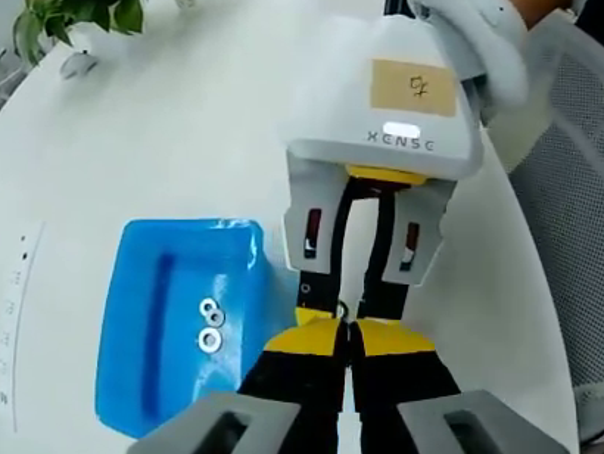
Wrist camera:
(1) From the container @ (156, 326), how far is point (106, 212)?
Solution: 0.16 metres
(2) Taking depth into account, what's the distance between point (140, 378) and point (364, 168)?
Solution: 0.24 metres
(3) Need depth of the container @ (156, 326) from the camera.
Solution: 0.24 metres
(4) how much deeper in the frame is point (106, 212) than point (140, 378)
Solution: 0.10 metres
